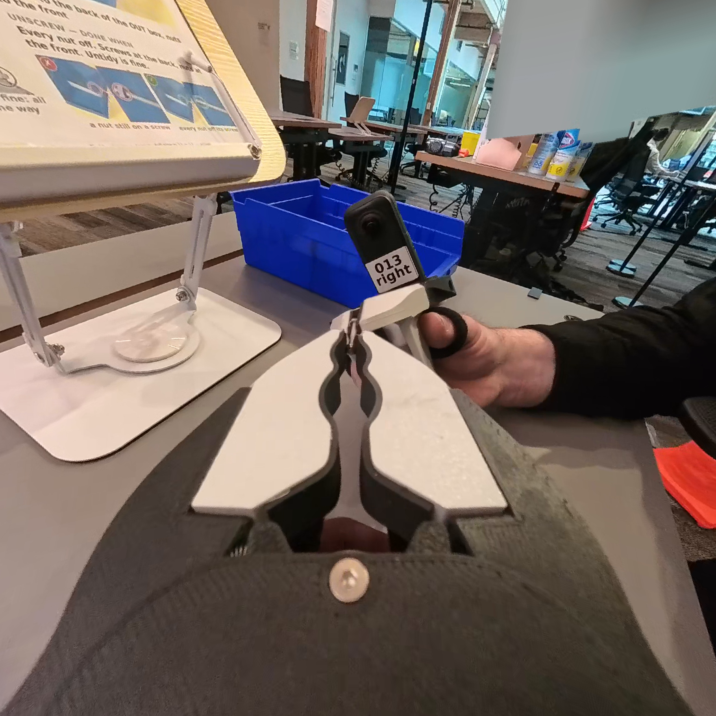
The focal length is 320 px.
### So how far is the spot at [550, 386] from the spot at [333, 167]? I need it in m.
5.32

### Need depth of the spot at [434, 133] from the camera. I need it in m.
4.63

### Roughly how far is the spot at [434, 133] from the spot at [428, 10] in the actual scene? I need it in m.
1.78

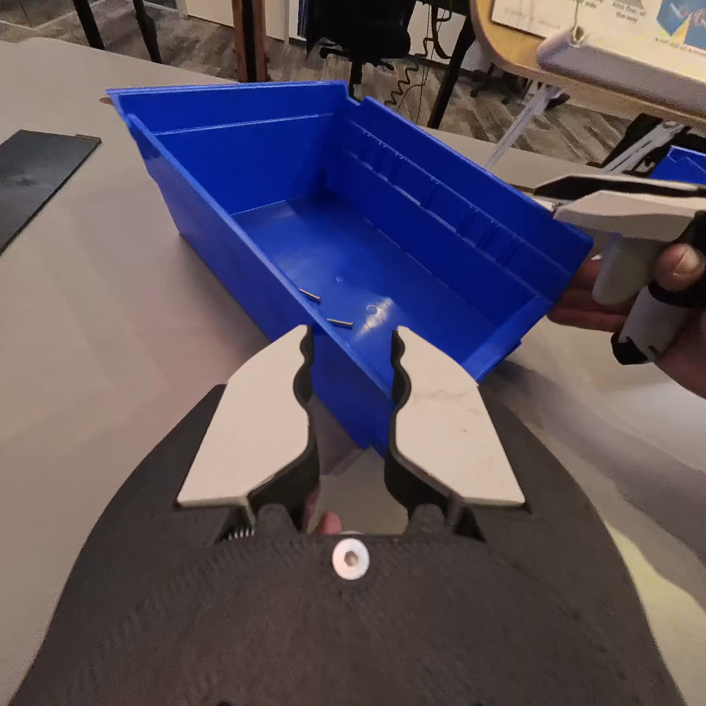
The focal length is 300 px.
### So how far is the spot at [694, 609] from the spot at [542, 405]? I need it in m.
0.15

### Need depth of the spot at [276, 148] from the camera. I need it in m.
0.29

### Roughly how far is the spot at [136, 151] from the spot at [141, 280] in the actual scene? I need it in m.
0.21

